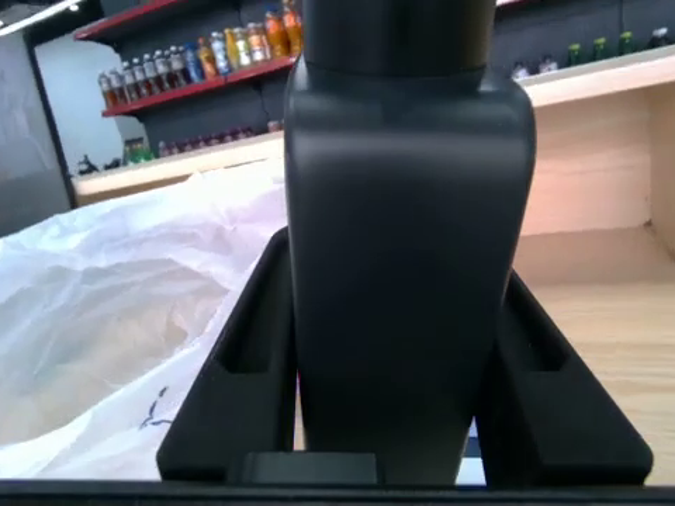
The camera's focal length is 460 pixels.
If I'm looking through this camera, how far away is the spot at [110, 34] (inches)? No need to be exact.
I'd say 77 in.
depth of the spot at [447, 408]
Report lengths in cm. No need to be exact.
That's 9 cm.
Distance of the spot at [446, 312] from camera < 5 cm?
no
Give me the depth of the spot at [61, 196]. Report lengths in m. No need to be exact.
Around 0.61 m.
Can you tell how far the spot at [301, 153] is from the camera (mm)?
Its depth is about 63 mm.
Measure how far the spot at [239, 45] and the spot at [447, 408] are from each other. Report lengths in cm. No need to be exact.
The distance is about 192 cm.
